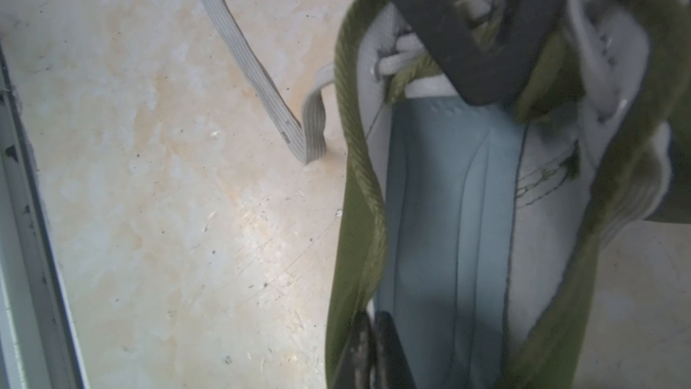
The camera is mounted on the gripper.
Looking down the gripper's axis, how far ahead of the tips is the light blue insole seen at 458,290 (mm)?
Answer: 33
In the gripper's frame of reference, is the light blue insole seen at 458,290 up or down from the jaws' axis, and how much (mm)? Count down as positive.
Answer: 27
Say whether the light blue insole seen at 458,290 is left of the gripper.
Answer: no
